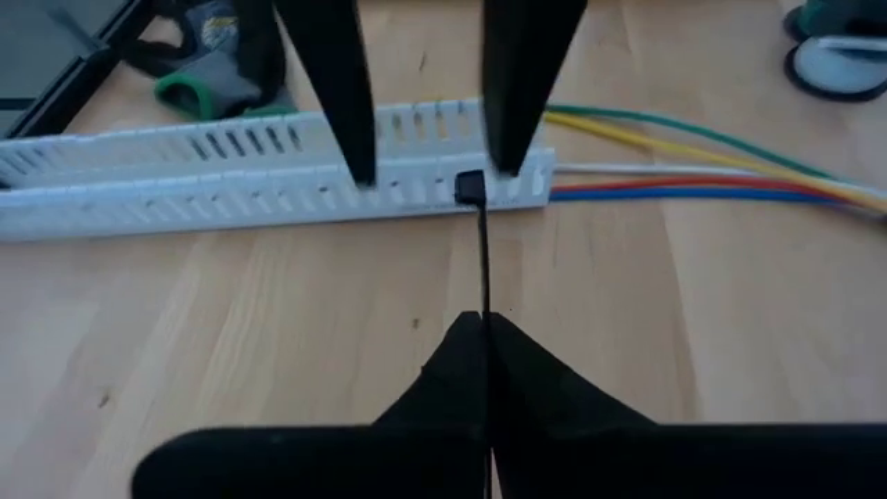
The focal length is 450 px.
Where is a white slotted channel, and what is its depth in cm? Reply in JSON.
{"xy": [250, 175], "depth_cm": 26.1}
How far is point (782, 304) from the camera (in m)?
0.237
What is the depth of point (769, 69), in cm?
33.5
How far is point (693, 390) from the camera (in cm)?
21.7
